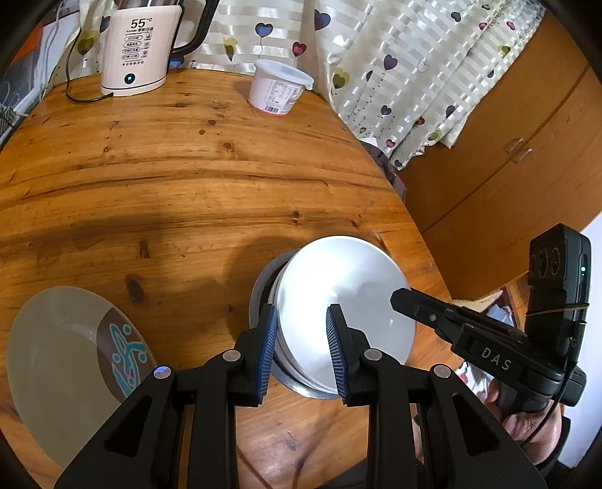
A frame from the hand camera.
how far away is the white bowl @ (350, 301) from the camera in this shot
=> 7.1 inches
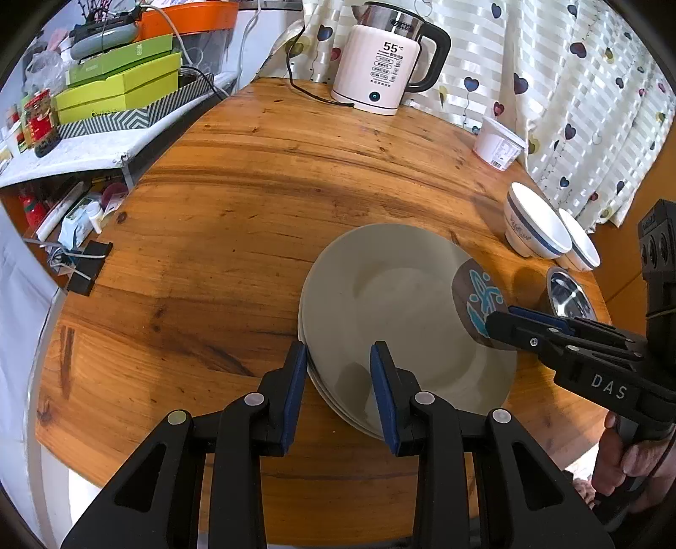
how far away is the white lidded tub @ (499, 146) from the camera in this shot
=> 15.5 inches
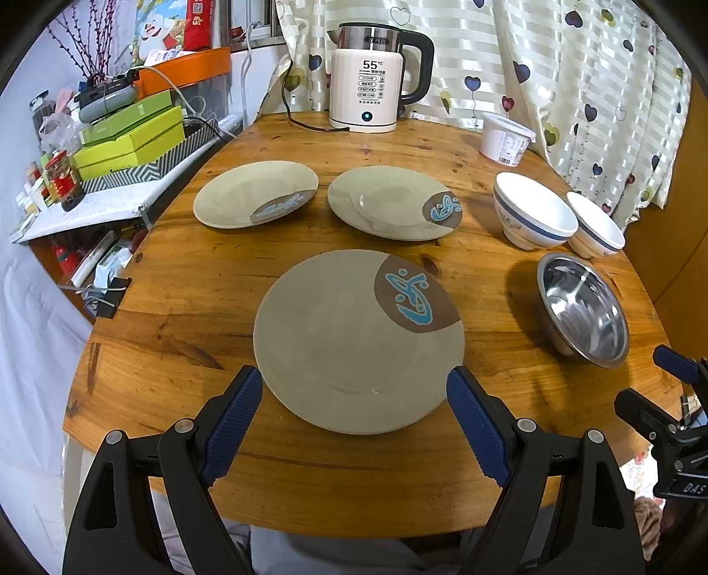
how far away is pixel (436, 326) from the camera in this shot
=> 7.7 inches
